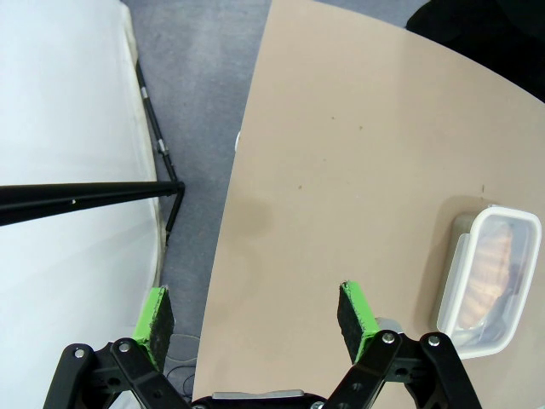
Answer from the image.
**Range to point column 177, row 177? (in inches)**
52.3

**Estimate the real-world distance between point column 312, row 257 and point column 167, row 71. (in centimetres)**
128.1

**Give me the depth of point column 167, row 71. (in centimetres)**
128.9

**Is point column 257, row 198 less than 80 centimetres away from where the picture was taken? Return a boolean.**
true

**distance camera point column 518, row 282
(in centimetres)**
32.4

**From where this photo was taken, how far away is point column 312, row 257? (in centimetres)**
34.9

